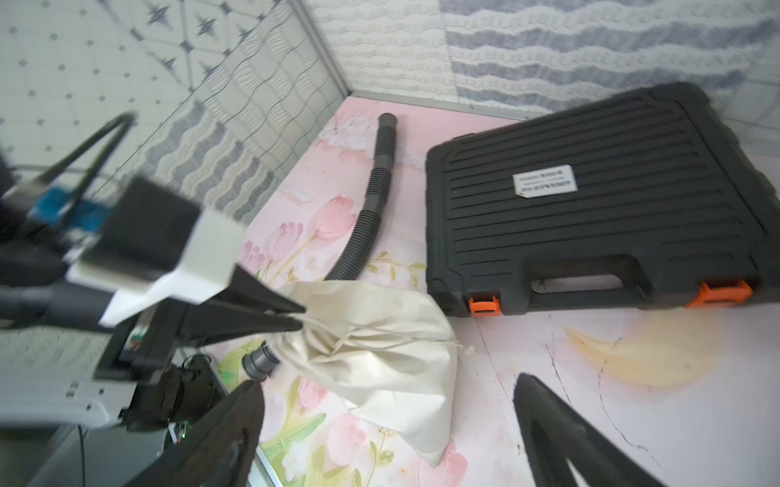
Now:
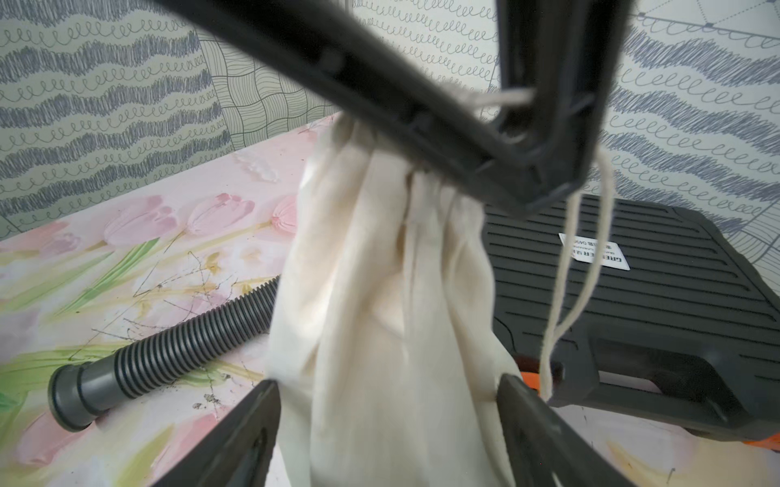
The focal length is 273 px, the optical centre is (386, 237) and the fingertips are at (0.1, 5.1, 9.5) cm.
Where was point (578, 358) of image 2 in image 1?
[512, 285]
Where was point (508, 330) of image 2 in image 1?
[460, 277]
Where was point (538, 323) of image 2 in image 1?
[485, 265]
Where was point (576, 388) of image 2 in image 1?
[514, 306]
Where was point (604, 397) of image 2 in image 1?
[543, 304]
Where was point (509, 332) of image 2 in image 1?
[461, 279]
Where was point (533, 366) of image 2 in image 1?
[486, 296]
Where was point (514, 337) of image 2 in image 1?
[464, 282]
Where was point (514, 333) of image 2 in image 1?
[465, 278]
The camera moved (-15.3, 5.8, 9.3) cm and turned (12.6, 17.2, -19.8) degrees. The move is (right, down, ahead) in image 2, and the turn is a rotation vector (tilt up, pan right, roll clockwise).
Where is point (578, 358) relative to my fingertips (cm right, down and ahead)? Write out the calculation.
In image 1: (512, 285)
Lens distortion: small
Corrected for the turn = (512, 285) rotated by (-12.6, -17.2, 19.8) degrees = (396, 370)
Disparity in x = 396 - 578 = -182 px
Pixels from centre = 396 - 386 = 10 px
Depth = (focal length · move right - pixels from centre · move ahead) / disparity = (273 · (-15.3) - 10 · 9.3) / (-182) = (-4176.9 - 93) / (-182) = -4269.9 / (-182) = 23.5 cm
Right of the camera ≈ 16.5 cm
Down from the camera ≈ 9.7 cm
Offset = (right, down, depth) - fingertips = (16.5, 9.7, 23.5) - (0.1, 5.1, 9.5) = (16.4, 4.6, 14.0) cm
If I closed now, would that point be between the fingertips? no
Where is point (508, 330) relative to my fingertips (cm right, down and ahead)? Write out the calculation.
In image 1: (460, 277)
Lens distortion: small
Corrected for the turn = (460, 277) rotated by (-12.6, -17.2, 19.8) degrees = (350, 348)
Disparity in x = 350 - 508 = -158 px
Pixels from centre = 350 - 386 = -36 px
Depth = (focal length · move right - pixels from centre · move ahead) / disparity = (273 · (-15.3) - (-36) · 9.3) / (-158) = (-4176.9 - (-334.8)) / (-158) = -3842.1 / (-158) = 24.3 cm
Right of the camera ≈ 10.8 cm
Down from the camera ≈ 7.8 cm
Offset = (right, down, depth) - fingertips = (10.8, 7.8, 24.3) - (0.1, 5.1, 9.5) = (10.7, 2.7, 14.8) cm
If I closed now, would that point be between the fingertips? no
